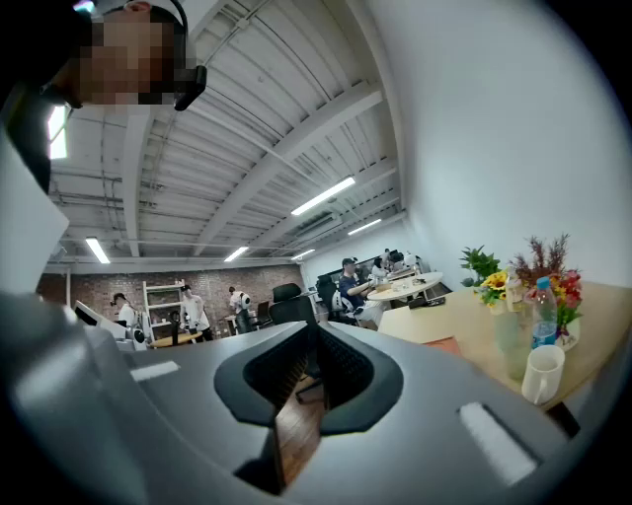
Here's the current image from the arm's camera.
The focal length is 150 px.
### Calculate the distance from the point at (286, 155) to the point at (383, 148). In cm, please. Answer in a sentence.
The point at (286, 155) and the point at (383, 148) sit about 181.2 cm from each other.

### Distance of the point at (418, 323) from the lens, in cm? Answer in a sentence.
The camera sees the point at (418, 323) at a depth of 70.0 cm.

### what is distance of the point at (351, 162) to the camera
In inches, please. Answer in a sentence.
Relative to the camera, the point at (351, 162) sits at a depth of 98.2 in.

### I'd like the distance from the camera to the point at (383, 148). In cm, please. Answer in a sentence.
From where the picture was taken, the point at (383, 148) is about 225.2 cm away.

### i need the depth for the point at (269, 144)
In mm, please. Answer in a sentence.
The camera sees the point at (269, 144) at a depth of 1755 mm.

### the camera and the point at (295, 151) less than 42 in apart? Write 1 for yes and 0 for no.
0

